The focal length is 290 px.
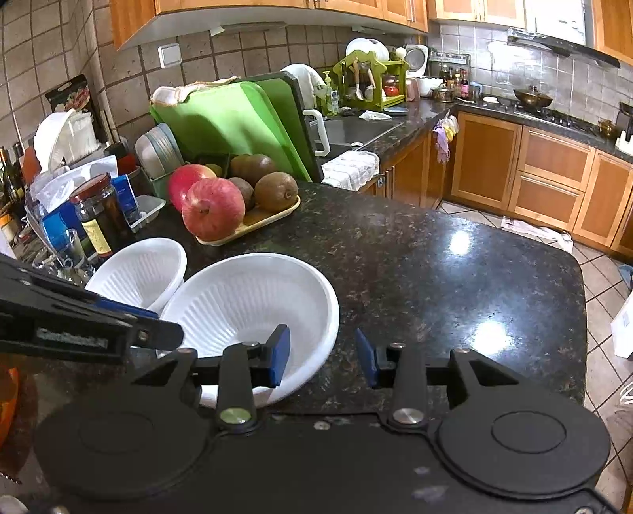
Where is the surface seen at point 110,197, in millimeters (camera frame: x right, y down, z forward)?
(-276, -81, 301)

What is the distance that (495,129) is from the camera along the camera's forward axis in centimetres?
170.9

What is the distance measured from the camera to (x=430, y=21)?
1.749 m

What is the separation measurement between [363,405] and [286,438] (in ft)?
0.527

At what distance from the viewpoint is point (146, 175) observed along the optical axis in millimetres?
463

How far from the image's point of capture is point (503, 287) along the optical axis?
25.8 centimetres

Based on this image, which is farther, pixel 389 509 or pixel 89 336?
pixel 89 336

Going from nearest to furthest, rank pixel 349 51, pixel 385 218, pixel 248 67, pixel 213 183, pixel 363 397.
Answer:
pixel 363 397, pixel 213 183, pixel 385 218, pixel 248 67, pixel 349 51

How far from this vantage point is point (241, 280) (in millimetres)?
233

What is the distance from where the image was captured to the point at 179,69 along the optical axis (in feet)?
2.667

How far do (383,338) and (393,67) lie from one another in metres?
1.867

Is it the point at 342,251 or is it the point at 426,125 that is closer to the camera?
the point at 342,251

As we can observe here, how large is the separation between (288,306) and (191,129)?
0.530 meters

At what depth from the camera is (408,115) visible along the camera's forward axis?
143.7 centimetres

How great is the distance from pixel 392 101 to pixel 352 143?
0.843 m

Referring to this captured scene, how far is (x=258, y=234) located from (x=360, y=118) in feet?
4.107

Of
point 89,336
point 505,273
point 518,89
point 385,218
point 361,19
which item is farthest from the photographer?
point 518,89

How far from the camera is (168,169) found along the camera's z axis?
1.520 ft

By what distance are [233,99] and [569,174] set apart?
223.1 cm

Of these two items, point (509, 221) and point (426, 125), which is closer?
point (426, 125)

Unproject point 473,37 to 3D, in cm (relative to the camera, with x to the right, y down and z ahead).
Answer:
(127.5, -190.8, 174.3)

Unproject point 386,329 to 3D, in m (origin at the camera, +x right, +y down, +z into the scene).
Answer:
(0.052, 0.058, 0.242)

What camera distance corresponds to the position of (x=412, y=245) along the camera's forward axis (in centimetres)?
32.2
